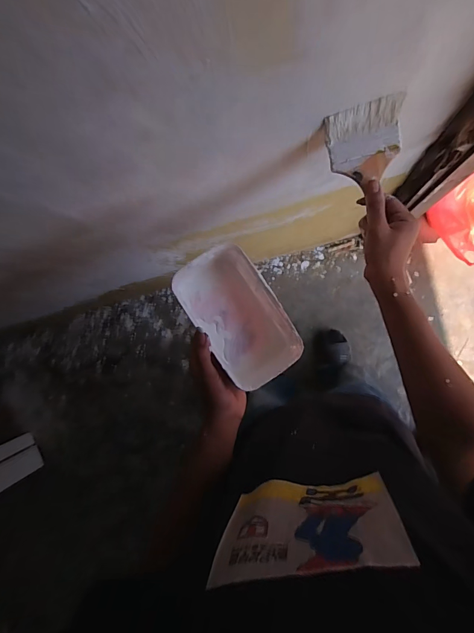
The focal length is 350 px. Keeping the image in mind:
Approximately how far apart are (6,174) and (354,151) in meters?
0.43

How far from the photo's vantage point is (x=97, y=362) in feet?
5.31

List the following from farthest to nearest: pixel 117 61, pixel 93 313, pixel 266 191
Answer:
pixel 93 313, pixel 266 191, pixel 117 61

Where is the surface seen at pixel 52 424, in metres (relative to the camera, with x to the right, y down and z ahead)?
(-0.848, 0.494, 1.616)

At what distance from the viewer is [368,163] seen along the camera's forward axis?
48.7cm

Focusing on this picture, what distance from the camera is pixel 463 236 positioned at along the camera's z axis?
1250 millimetres

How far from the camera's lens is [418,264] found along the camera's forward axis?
4.564 feet

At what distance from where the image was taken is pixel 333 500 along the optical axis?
1.031 feet

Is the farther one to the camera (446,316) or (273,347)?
(446,316)

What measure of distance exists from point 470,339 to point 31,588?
1.96 metres

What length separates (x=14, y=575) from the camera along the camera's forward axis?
1.37 m

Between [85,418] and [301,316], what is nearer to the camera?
[301,316]

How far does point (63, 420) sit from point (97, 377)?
25.4 cm

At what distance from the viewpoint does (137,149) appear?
1.420ft

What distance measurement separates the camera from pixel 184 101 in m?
0.36

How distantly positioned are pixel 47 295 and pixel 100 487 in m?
0.88

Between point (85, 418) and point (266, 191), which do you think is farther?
point (85, 418)

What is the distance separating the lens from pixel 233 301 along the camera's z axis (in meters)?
0.53

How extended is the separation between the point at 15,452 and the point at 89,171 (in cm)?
152.3

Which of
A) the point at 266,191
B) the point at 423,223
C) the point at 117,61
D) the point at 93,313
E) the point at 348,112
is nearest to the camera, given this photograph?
the point at 117,61

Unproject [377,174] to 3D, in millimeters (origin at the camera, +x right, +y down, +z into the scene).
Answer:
(193, -196, 486)

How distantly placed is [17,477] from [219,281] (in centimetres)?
150.9

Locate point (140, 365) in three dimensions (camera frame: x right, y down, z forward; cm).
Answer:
(-43.2, 22.1, 158.2)
